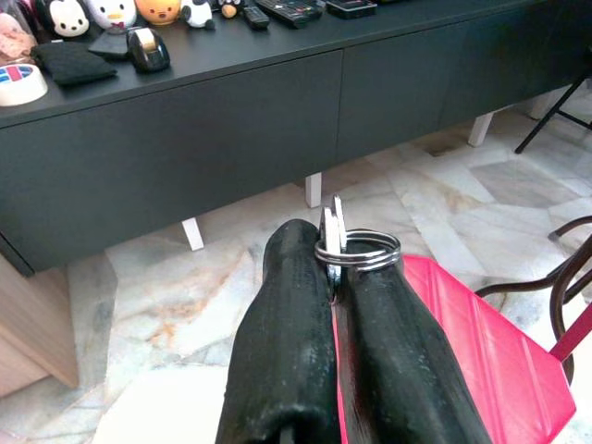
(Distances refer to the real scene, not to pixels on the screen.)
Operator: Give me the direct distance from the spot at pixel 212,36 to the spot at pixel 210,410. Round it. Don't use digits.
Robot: thirty-two inches
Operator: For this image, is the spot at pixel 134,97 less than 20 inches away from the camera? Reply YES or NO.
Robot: NO
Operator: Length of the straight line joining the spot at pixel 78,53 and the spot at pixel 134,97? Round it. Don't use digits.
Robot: six inches
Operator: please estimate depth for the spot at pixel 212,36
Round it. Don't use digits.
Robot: thirty-three inches
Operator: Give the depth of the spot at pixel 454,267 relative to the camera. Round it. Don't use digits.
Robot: forty-one inches
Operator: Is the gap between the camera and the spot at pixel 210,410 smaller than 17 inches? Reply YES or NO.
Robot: NO
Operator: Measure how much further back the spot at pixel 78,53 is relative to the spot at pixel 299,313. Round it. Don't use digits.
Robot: twenty-five inches
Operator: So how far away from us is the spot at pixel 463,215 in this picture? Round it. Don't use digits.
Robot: forty-seven inches
